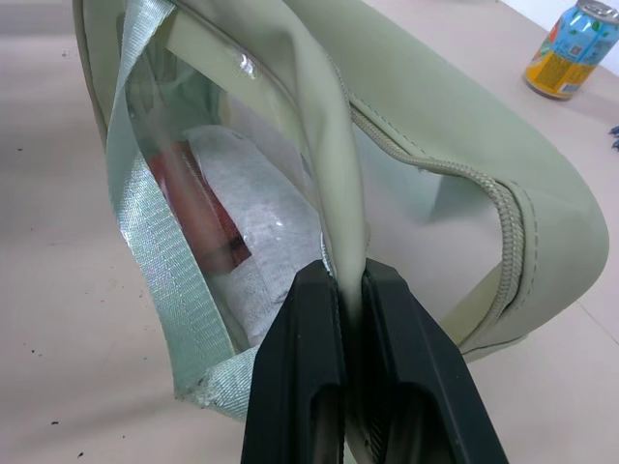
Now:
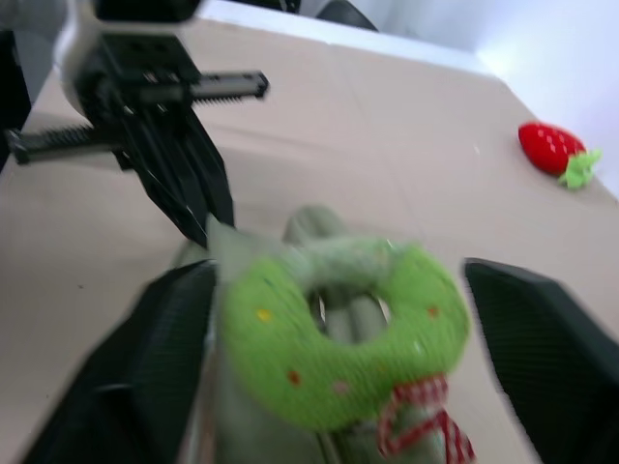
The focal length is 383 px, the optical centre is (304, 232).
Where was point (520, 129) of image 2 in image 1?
out of view
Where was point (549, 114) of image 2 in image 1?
out of view
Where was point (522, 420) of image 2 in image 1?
on the gripper
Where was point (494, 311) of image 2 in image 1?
on the gripper
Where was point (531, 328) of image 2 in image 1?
on the gripper
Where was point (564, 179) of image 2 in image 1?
out of view
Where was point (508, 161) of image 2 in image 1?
out of view
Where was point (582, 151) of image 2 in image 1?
out of view
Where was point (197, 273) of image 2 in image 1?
on the gripper
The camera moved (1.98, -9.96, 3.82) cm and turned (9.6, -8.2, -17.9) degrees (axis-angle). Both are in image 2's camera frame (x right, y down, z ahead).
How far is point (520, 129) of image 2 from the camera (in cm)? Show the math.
Same point in image 1: out of view, so can't triangulate
Depth by eye: about 56.6 cm
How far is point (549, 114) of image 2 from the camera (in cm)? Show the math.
Same point in image 1: out of view, so can't triangulate
Depth by eye: about 63.3 cm
